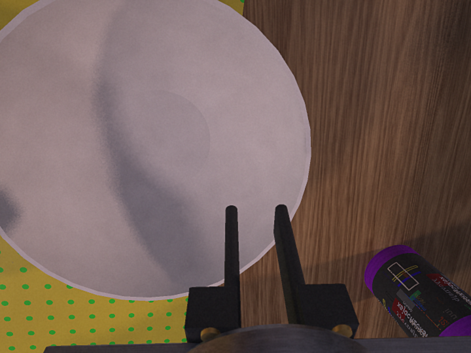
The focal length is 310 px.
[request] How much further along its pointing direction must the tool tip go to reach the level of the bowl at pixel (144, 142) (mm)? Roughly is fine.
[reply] 101 millimeters.
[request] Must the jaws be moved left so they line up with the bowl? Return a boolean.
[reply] True
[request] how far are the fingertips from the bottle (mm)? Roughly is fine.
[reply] 210 millimeters.
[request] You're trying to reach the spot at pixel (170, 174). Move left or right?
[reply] Left.
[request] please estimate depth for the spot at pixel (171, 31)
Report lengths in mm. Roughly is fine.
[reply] 191 millimeters.
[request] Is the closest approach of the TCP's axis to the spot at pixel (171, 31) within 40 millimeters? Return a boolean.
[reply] False
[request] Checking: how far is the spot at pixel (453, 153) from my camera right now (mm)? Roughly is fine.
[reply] 296 millimeters.
